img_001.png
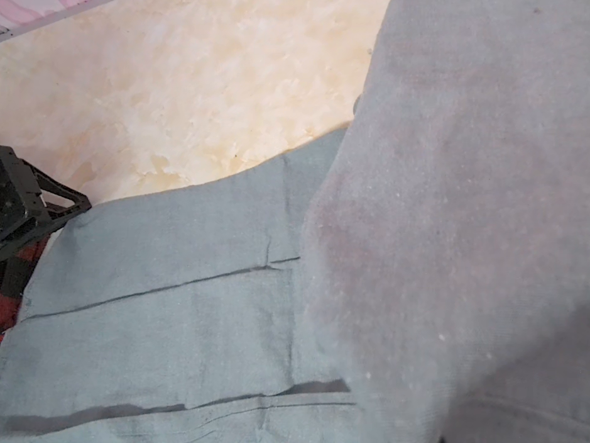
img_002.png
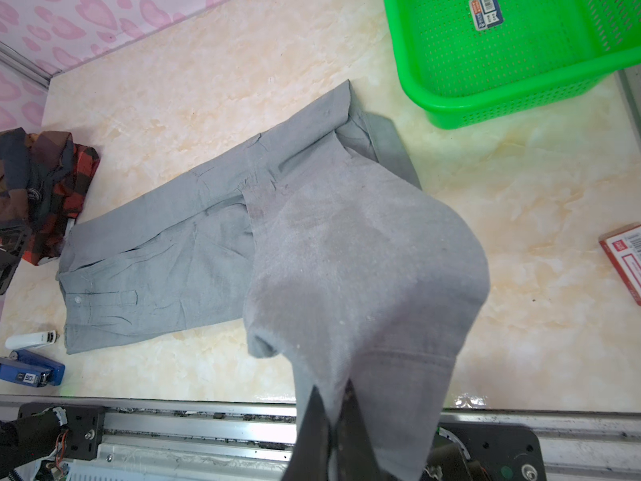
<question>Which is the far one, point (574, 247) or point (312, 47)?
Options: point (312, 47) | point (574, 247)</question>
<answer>point (312, 47)</answer>
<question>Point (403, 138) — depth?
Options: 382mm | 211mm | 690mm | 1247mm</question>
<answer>382mm</answer>
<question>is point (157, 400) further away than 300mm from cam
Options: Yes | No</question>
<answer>Yes</answer>
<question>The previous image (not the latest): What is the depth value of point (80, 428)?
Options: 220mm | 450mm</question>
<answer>450mm</answer>
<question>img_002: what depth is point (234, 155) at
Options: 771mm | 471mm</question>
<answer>471mm</answer>
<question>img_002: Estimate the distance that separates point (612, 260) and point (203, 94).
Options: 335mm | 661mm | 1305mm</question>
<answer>661mm</answer>
